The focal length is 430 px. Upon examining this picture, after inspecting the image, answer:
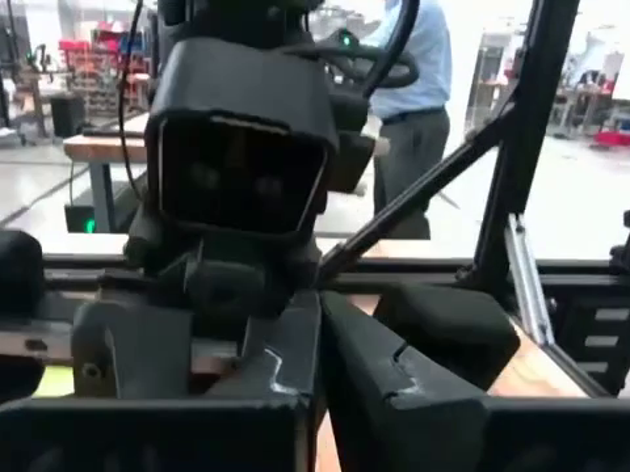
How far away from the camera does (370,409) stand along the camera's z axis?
0.214 feet

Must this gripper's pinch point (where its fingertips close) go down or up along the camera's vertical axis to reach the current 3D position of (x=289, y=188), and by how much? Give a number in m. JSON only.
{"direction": "up", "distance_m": 0.035}

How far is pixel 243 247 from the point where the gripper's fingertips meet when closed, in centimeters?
4.6

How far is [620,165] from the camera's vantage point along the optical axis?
178.75 inches

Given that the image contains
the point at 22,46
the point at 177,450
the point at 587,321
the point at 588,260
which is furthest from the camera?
the point at 22,46

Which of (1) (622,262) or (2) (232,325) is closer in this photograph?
(2) (232,325)

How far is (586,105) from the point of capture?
4718 millimetres

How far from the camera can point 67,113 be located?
476.1cm

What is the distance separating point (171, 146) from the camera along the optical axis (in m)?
0.121

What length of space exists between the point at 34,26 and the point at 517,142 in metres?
5.451

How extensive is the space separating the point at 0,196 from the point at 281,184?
153.82 inches

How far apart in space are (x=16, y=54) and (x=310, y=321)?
5.766 m

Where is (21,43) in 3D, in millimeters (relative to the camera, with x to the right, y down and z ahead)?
(-3196, -2096, 4386)

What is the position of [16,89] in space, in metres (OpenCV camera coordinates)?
(-3.390, -1.662, 4.566)

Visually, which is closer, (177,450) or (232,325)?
(177,450)

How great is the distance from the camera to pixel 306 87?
139 mm

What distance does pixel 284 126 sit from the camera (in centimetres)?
12.3

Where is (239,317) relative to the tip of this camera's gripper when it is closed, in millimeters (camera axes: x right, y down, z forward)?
(-27, 7, 27)

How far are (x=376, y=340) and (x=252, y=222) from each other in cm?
7.6

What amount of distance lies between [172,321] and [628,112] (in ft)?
18.718

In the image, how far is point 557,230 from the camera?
9.711 feet

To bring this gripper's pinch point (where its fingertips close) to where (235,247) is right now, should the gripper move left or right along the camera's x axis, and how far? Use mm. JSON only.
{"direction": "left", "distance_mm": 29}

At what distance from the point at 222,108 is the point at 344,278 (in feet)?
1.467

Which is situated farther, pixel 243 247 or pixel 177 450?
pixel 243 247

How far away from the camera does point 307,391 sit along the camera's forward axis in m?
0.060

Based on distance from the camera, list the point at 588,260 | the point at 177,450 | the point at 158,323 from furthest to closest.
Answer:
the point at 588,260, the point at 158,323, the point at 177,450

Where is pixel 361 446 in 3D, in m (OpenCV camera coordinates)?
(0.008, 0.035, 0.071)
